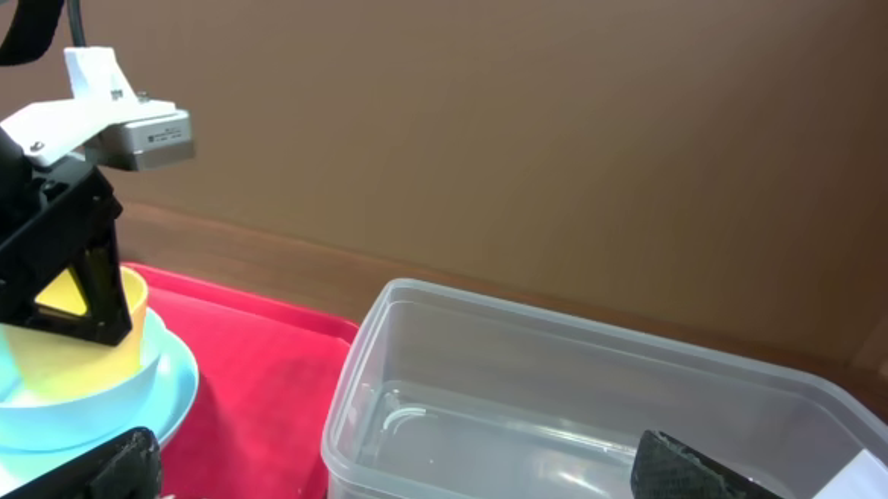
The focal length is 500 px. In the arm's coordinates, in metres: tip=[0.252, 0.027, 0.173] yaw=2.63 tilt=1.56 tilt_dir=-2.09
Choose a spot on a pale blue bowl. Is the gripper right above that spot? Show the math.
Pale blue bowl: pixel (52, 411)
Where the gripper would land: below the image
Offset right in the image ≈ -0.161 m
Offset up in the image ≈ 0.131 m
Image right, in the arm's axes = (cos(yaw), sin(yaw)) = (cos(2.63), sin(2.63)) = (-0.872, 0.490)
Image up, in the arm's axes = (-sin(yaw), cos(yaw)) = (-0.490, -0.872)
Move = offset right · image right + offset up · image up = -0.161 · (-0.872, 0.490) + 0.131 · (-0.490, -0.872) = (0.076, -0.193) m
New position = tip + move = (0.252, 0.027) + (0.076, -0.193) = (0.328, -0.166) m
Distance to move = √(0.076² + (-0.193)²) = 0.207 m
Lined up (within 0.02 m)? 0.207 ≥ 0.02, so no
